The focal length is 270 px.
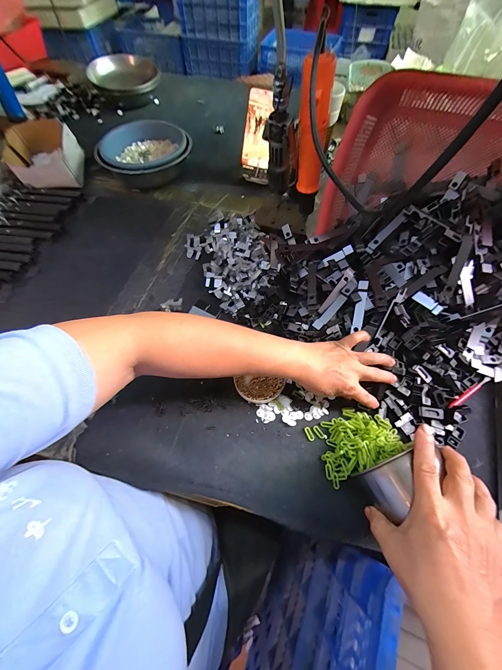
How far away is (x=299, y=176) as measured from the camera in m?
0.482

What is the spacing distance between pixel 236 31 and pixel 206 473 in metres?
2.562

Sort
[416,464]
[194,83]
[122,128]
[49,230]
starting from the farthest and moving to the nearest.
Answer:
1. [194,83]
2. [122,128]
3. [49,230]
4. [416,464]

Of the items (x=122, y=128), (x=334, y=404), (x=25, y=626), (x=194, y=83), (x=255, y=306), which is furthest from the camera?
(x=194, y=83)

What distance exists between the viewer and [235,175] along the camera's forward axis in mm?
706

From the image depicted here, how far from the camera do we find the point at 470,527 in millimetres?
209

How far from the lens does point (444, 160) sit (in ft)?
0.550

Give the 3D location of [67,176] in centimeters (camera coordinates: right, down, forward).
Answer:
(-44.0, -38.2, 64.0)

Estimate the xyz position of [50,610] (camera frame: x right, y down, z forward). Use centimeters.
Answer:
(-12.3, 16.9, 16.4)

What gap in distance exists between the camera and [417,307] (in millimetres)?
418

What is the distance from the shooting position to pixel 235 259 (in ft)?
1.635

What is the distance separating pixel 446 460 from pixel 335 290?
273 mm

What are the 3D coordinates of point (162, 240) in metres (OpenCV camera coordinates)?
(-0.191, -0.203, 0.571)

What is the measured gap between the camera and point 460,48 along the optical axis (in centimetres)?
70.1

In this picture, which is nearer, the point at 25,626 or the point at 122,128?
the point at 25,626

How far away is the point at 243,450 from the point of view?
1.165ft

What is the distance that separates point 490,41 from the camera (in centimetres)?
69.0

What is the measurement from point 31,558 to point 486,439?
0.502m

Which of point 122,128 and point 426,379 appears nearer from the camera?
point 426,379

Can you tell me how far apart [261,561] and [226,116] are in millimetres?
1119

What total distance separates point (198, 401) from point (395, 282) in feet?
1.198

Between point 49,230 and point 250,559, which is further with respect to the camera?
point 49,230

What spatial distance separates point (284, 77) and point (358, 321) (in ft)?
1.139
